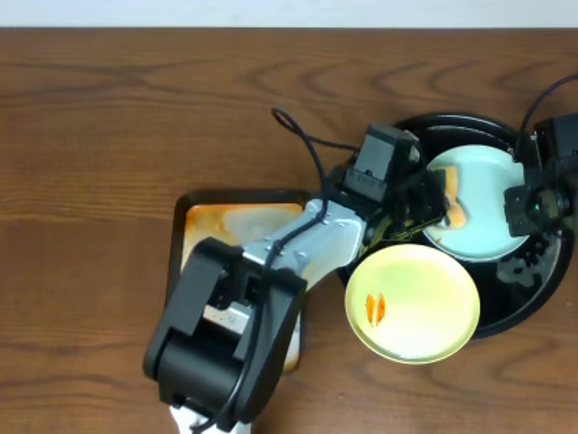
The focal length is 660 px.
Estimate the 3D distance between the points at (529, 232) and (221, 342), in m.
0.485
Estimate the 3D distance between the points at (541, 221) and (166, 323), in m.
0.505
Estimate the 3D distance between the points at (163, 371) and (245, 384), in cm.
6.8
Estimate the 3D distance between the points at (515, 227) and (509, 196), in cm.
4.1
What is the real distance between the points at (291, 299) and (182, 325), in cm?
8.9
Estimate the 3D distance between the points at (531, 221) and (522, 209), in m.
0.019
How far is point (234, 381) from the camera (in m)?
0.499
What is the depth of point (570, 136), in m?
0.749
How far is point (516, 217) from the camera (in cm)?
86.7
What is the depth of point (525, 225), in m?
0.868
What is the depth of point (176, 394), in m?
0.517
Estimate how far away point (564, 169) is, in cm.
74.8
